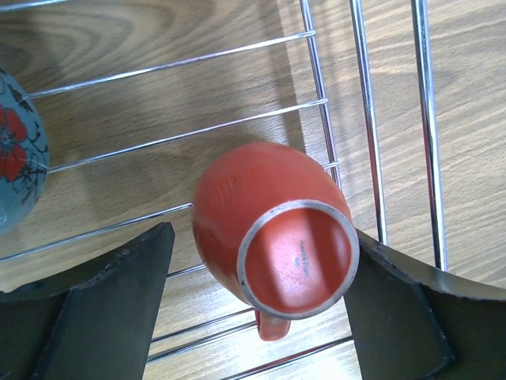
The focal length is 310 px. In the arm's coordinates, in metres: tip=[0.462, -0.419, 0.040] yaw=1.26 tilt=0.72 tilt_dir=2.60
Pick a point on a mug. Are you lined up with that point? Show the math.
Mug: at (274, 233)
Spot straight below the gripper: (251, 228)
Error right in the image ≈ -0.003 m
Error up in the image ≈ 0.017 m
Image right, in the arm's axes = (cos(yaw), sin(yaw)) = (cos(1.26), sin(1.26)) = (0.306, 0.952)
Image up, in the arm's axes = (-sin(yaw), cos(yaw)) = (-0.952, 0.306)
Move = error right × image right + error up × image up = -0.003 × (0.306, 0.952) + 0.017 × (-0.952, 0.306) = (-0.017, 0.002) m
Target = tip + move = (0.462, -0.419) + (-0.017, 0.002) = (0.445, -0.417) m
Length of the move = √((-0.017)² + 0.002²) = 0.017 m
Lined up (within 0.02 m)? 0.017 < 0.02, so yes
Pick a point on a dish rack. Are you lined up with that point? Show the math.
Dish rack: at (429, 107)
Spot straight below the gripper: (251, 228)
Error right in the image ≈ 0.041 m
Error up in the image ≈ 0.053 m
Image right, in the arm's axes = (cos(yaw), sin(yaw)) = (cos(1.26), sin(1.26)) = (0.306, 0.952)
Image up, in the arm's axes = (-sin(yaw), cos(yaw)) = (-0.952, 0.306)
Move = error right × image right + error up × image up = 0.041 × (0.306, 0.952) + 0.053 × (-0.952, 0.306) = (-0.038, 0.055) m
Target = tip + move = (0.462, -0.419) + (-0.038, 0.055) = (0.424, -0.364) m
Length of the move = √((-0.038)² + 0.055²) = 0.067 m
Lined up (within 0.02 m)? 0.067 ≥ 0.02, so no
